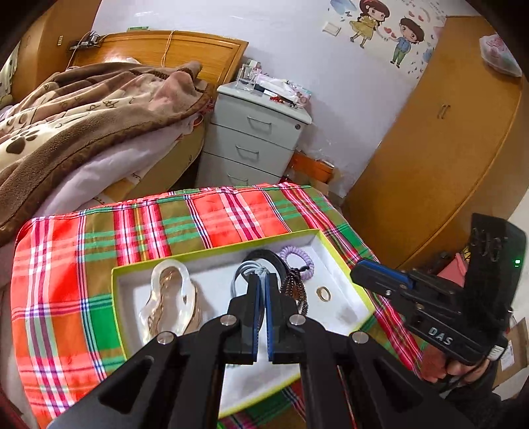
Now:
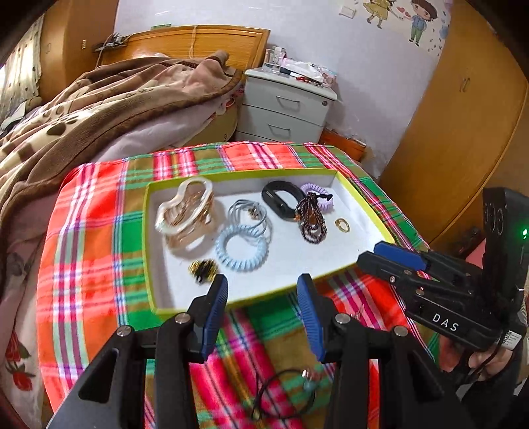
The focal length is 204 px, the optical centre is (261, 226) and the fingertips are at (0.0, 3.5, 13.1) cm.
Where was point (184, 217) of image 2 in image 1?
[163, 316]
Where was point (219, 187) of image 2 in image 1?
[194, 264]
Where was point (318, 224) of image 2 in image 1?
[300, 300]
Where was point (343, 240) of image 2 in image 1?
[324, 311]
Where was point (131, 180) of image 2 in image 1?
[90, 247]
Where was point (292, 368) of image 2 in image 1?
out of view
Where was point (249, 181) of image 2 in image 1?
[227, 255]
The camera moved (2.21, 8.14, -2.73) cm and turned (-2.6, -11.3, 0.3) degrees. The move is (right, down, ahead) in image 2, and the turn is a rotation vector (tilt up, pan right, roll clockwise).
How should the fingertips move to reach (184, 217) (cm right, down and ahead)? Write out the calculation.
Match in image 1: (163, 316)
Lens distortion: too large to triangulate
Estimated depth ≈ 18.2 cm
Right of the camera ≈ -7.2 cm
Down from the camera ≈ -0.9 cm
From the fingertips = (right, down, depth) - fingertips = (-7.2, -0.9, 18.2) - (0.0, 3.5, 13.1) = (-7.2, -4.4, 5.1) cm
Between the fingers? no
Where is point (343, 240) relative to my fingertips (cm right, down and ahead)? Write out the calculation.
Match in image 1: (324, 311)
Lens distortion: too large to triangulate
Estimated depth ≈ 25.1 cm
Right of the camera ≈ 10.8 cm
Down from the camera ≈ 1.8 cm
From the fingertips = (right, down, depth) - fingertips = (10.8, 1.8, 25.1) - (0.0, 3.5, 13.1) = (10.8, -1.7, 12.0) cm
Between the fingers? no
